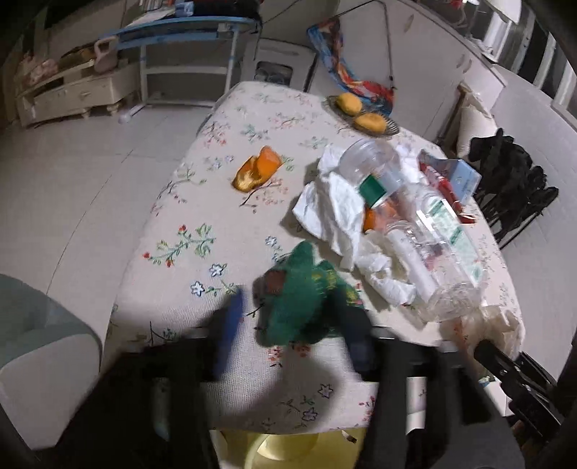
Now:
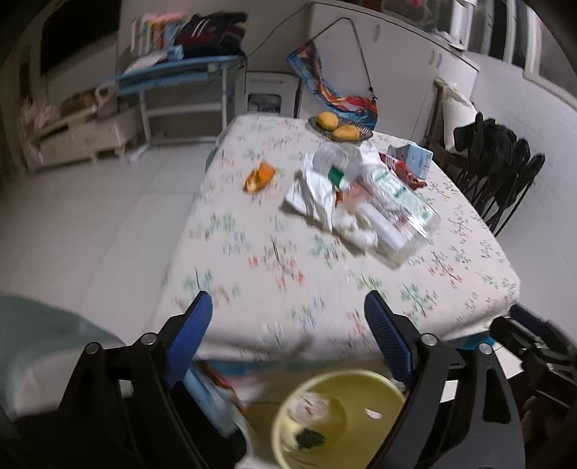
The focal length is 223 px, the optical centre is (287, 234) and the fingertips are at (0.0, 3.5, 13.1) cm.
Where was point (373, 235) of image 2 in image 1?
[410, 288]
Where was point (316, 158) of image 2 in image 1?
[346, 157]
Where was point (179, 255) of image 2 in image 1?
[127, 291]
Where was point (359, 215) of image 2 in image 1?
[396, 257]
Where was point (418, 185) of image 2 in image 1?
[466, 221]
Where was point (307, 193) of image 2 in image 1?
[328, 209]
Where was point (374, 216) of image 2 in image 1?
[417, 265]
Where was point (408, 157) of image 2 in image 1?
[454, 176]
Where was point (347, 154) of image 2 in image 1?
[385, 158]
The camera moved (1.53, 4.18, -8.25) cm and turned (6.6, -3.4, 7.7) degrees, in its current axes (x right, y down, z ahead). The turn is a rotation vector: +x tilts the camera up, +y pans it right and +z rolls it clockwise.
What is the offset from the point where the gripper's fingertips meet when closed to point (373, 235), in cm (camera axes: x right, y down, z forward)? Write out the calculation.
Same point in image 1: (410, 288)
Lens distortion: too large to triangulate
Depth ≈ 21.3 cm
Right of the camera ≈ 8.7 cm
Down from the camera ≈ 0.1 cm
Offset = (right, down, depth) − fingertips = (8.7, 0.1, 21.3) − (0.0, 3.5, 13.1) = (8.7, -3.4, 8.2) cm
Between the fingers? no
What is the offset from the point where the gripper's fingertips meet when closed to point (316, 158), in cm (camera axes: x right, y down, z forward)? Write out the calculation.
Same point in image 1: (346, 157)
Lens distortion: small
Without the rotation = (346, 157) rotated by (-6.6, 3.4, -7.7) degrees = (349, 176)
Disparity in x = 349 − 316 = 33 px
Pixels from centre = 349 − 287 = 62 px
Depth = (focal length × move right − pixels from centre × move ahead) / disparity = (223 × 1.53 − 62 × (-8.25)) / 33 = (341.19 − (-511.5)) / 33 = 852.69 / 33 = 25.8 cm
Right of the camera ≈ 3.5 cm
Down from the camera ≈ -9.3 cm
Offset = (right, down, depth) − fingertips = (3.5, -9.3, 25.8) − (0.0, 3.5, 13.1) = (3.5, -12.8, 12.7) cm
Between the fingers? no
